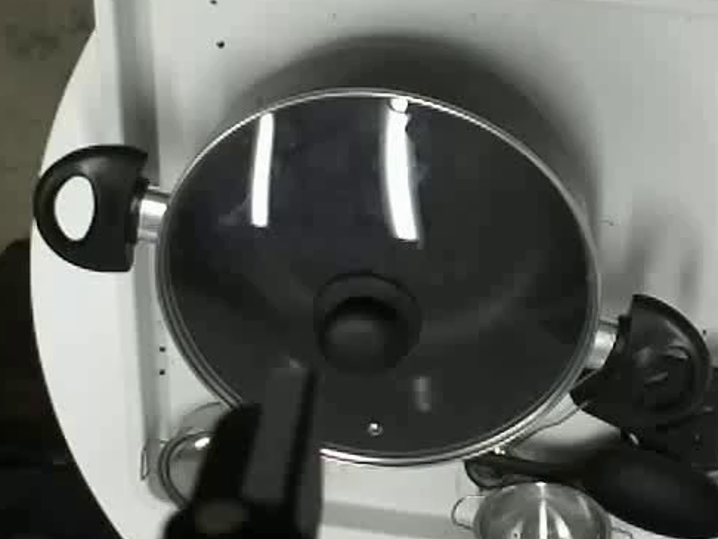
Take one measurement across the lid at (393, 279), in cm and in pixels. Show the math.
Physical size ≈ 24.6 cm
Edge pixels: (187, 171), (576, 376)
Size in the image = √((576 - 187)² + (376 - 171)²) = 440 px
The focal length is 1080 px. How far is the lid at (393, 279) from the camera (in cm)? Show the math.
Distance from the camera = focal length × physical size / size in the image = 1080 × 24.6 / 440 = 60.4 cm
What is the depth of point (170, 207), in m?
0.591
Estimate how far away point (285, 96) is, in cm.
55.8
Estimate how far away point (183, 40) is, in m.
0.650
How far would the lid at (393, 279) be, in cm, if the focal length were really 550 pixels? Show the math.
Distance from the camera = focal length × physical size / size in the image = 550 × 24.6 / 440 = 30.8 cm
